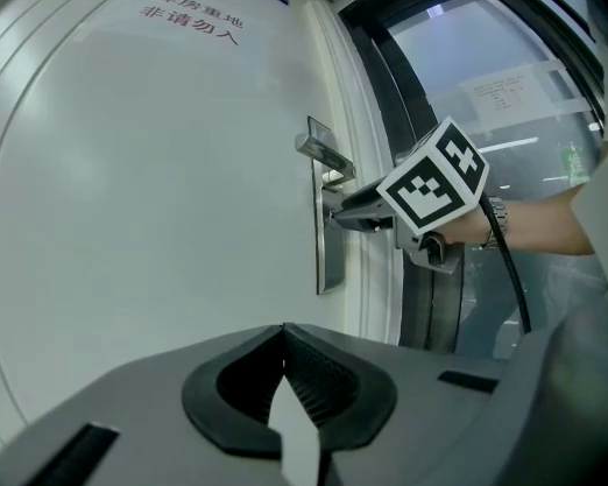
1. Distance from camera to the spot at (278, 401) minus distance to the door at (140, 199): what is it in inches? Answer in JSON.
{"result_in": 3.7}
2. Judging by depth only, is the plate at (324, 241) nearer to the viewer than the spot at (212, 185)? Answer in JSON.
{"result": false}
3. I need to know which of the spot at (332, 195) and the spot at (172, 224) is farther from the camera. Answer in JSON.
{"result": "spot at (332, 195)"}
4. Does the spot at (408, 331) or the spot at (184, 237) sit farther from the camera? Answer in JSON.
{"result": "spot at (408, 331)"}
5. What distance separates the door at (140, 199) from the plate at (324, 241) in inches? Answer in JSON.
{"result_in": 10.2}
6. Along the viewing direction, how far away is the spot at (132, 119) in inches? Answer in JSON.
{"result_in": 4.2}
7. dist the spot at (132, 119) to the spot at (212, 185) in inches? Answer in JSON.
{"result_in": 4.7}
